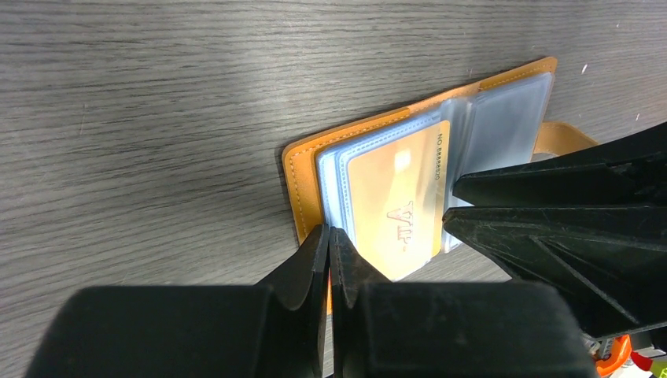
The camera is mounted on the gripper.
the point at x=68, y=77-to-gold card at x=398, y=213 depth gap (millimetres)	77
depth reading for the point at x=425, y=340 (millimetres)	31
depth to the point at x=388, y=227 (millimetres)	164
distance from camera to the point at x=646, y=231 (millimetres)	113
measured depth of the point at x=45, y=111 (millimetres)	86
true distance the point at x=71, y=120 to the gold card at x=398, y=213 (millimetres)	128
the point at x=139, y=148 camera distance (millimetres)	102
